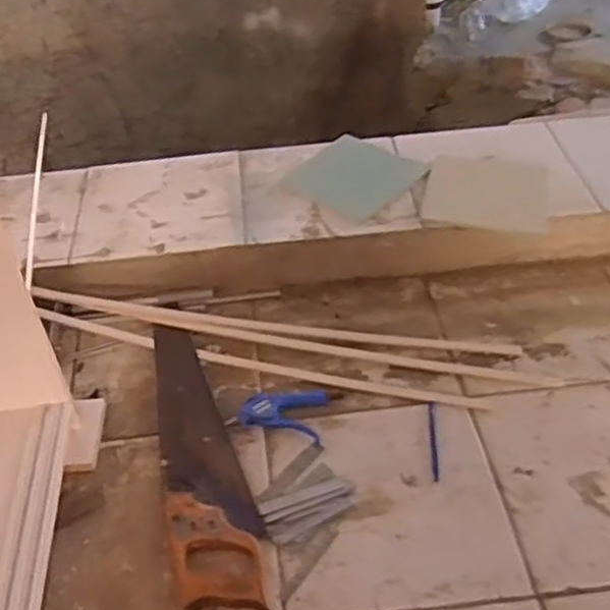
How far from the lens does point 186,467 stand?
1057 millimetres

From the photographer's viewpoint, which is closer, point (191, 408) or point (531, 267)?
point (191, 408)

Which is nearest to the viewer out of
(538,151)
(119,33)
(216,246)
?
(216,246)

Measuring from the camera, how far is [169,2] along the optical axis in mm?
2587

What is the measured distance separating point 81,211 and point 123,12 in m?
1.50

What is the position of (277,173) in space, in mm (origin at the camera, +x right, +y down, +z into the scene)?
(-51, -243, 1387)

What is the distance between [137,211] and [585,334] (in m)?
0.79

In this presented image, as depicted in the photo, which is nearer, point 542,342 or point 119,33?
point 542,342

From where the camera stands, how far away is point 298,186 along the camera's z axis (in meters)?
1.36

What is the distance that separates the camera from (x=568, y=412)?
1.11 m

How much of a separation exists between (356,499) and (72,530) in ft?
1.27

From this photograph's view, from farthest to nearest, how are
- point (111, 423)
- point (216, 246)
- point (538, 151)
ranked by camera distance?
point (538, 151) → point (216, 246) → point (111, 423)

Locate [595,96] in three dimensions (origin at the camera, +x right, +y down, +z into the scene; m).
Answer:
(0.911, -0.658, 2.418)

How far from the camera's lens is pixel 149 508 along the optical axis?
1.02m

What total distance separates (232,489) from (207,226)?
0.48 meters

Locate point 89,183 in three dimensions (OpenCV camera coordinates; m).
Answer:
(-0.426, -0.239, 1.457)

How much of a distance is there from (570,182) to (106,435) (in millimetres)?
922

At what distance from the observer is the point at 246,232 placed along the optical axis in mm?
1309

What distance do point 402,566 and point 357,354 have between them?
14.33 inches

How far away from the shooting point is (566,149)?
4.770ft

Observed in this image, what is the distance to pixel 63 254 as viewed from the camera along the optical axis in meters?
1.28

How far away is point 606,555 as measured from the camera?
0.97 meters

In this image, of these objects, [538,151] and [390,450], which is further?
[538,151]
